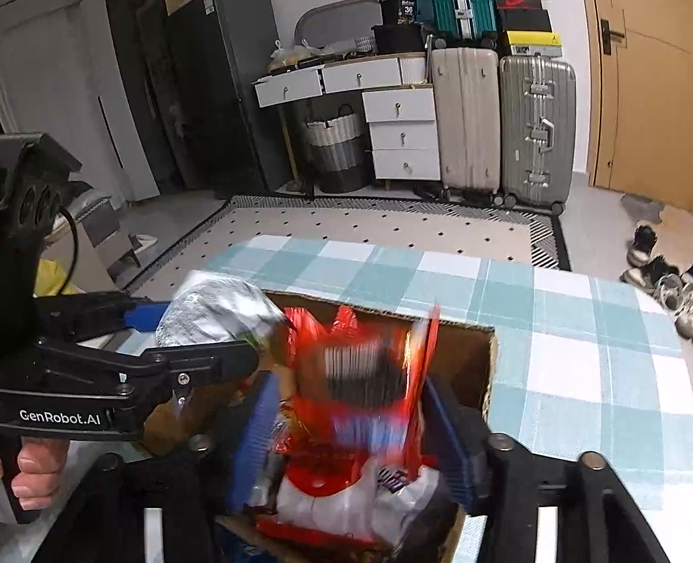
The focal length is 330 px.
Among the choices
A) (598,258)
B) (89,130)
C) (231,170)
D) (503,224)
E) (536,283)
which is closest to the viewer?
(536,283)

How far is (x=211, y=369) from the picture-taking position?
133 mm

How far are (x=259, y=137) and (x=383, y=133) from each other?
79.1cm

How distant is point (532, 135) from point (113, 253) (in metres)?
2.15

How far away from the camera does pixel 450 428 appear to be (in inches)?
3.14

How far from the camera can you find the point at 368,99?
143.2 centimetres

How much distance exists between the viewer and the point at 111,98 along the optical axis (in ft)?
6.86

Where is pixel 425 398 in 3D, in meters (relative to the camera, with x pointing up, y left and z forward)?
(-0.038, -0.026, 0.101)

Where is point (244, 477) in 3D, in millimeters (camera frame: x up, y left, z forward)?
(-50, 26, 71)

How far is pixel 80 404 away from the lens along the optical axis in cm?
8.7

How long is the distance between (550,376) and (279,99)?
178.8cm

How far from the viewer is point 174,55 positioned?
1613 millimetres

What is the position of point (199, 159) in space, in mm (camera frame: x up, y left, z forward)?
(918, 1089, 2165)

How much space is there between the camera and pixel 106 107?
2.17 metres

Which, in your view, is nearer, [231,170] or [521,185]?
[521,185]

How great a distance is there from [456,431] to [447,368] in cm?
14.1

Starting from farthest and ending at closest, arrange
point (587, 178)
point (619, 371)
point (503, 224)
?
point (587, 178), point (503, 224), point (619, 371)

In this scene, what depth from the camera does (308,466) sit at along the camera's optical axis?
145 millimetres

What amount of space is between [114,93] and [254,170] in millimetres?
1783

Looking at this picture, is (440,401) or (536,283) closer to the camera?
(440,401)

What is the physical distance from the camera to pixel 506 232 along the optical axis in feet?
4.11

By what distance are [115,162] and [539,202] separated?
11.745 feet

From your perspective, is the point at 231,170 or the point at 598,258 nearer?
the point at 598,258
